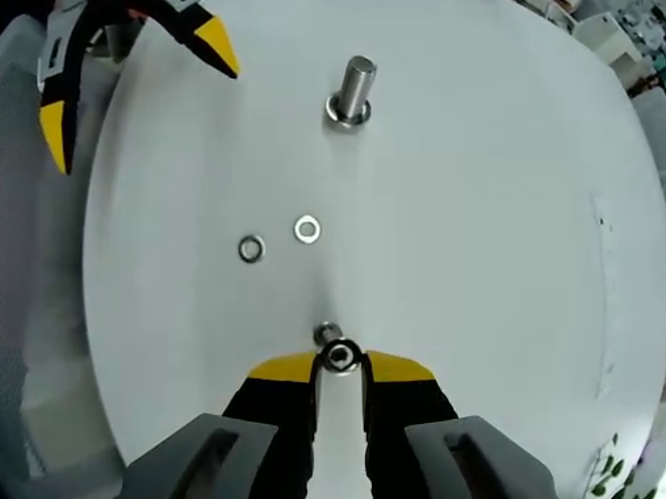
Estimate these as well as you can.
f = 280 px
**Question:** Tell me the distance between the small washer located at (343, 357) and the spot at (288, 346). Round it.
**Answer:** Around 7 cm, point to point.

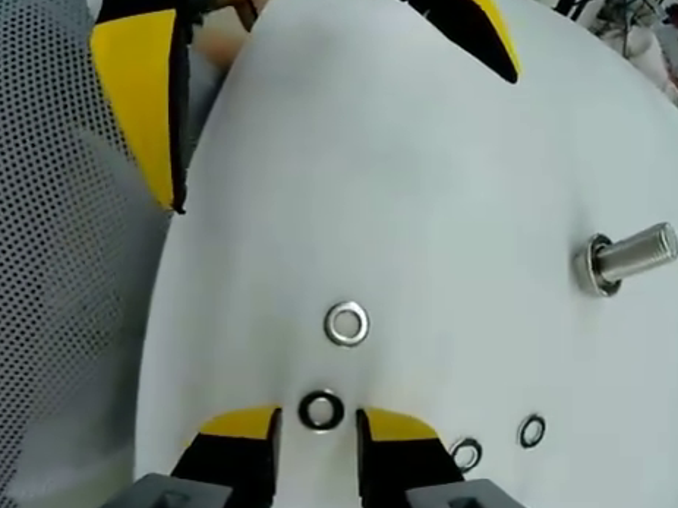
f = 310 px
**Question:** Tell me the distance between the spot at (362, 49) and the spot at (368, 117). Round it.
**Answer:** Around 7 cm, point to point.

